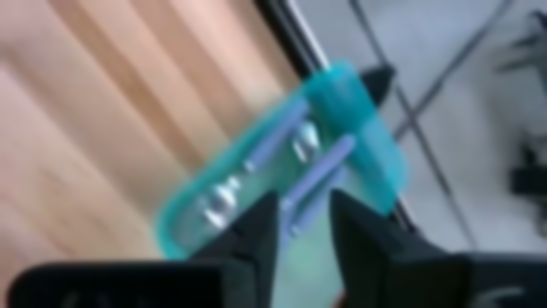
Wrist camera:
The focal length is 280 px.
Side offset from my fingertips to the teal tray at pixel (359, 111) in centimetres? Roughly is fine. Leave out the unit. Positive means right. 6
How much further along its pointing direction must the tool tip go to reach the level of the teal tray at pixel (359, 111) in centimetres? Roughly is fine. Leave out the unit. 13
